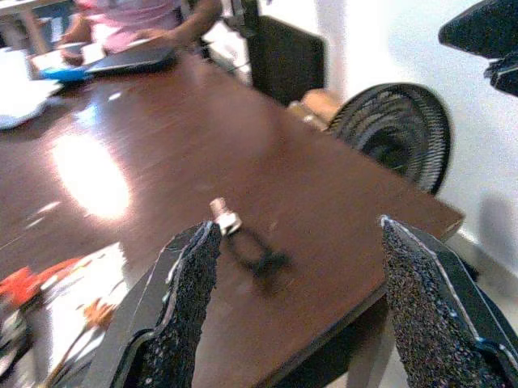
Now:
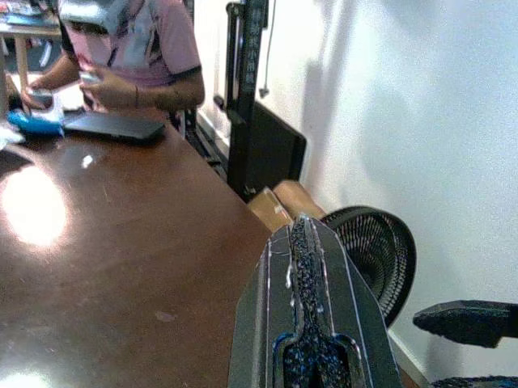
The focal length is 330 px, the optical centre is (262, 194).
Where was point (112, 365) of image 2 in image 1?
[172, 219]
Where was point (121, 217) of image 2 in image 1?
[154, 126]
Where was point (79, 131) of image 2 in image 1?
[101, 71]
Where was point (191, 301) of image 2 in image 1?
[226, 171]
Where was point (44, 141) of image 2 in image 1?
[75, 88]
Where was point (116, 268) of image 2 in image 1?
[159, 161]
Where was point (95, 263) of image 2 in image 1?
[142, 161]
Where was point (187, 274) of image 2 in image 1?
[219, 153]
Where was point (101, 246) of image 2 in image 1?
[144, 149]
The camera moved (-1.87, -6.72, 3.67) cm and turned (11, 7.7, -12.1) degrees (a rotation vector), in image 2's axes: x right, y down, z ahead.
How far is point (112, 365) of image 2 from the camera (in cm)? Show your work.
Same point in image 1: (172, 219)
Lens distortion: small
With the camera's turn undone = (172, 219) rotated by (-11, -7.7, 12.1) degrees = (108, 261)
Shift in y = 261 - 365 = -104 px
Pixels from centre = 261 - 194 = 67 px
Depth = (focal length * move down - pixels from centre * move ahead) / shift = (330 * (-6.72) - 67 * 3.67) / (-104) = (-2217.6 - 245.89) / (-104) = -2463.49 / (-104) = 23.7 cm
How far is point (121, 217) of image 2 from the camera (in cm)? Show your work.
Same point in image 1: (154, 126)
Lens distortion: small
With the camera's turn undone = (154, 126) rotated by (-11, -7.7, 12.1) degrees = (117, 162)
Shift in y = 162 - 217 = -55 px
Pixels from centre = 162 - 194 = -32 px
Depth = (focal length * move down - pixels from centre * move ahead) / shift = (330 * (-6.72) - (-32) * 3.67) / (-55) = (-2217.6 - (-117.44)) / (-55) = -2100.16 / (-55) = 38.2 cm
